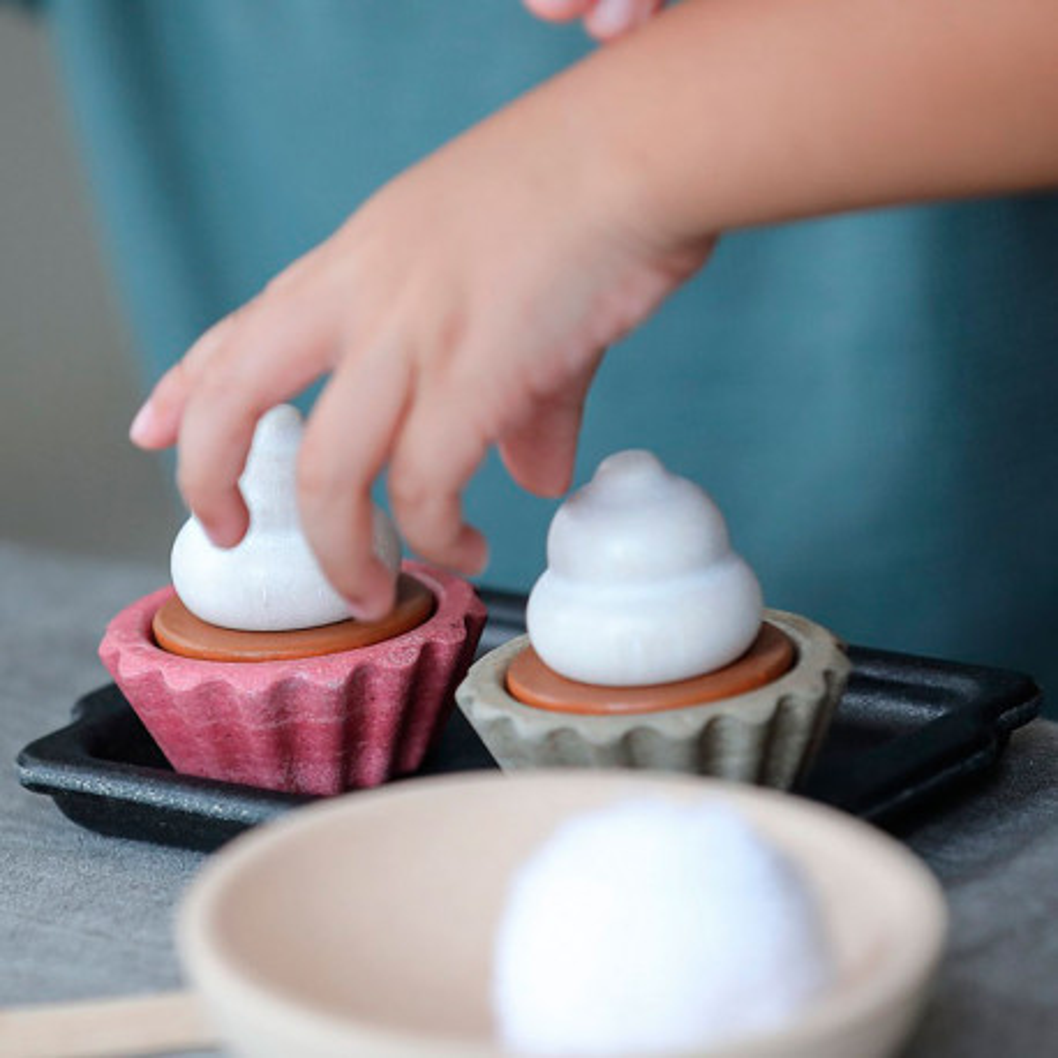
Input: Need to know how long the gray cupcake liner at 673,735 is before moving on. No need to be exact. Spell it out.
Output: Five centimetres
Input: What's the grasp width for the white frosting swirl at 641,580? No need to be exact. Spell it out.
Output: Four centimetres
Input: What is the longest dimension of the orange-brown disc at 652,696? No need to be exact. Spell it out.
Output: Four centimetres
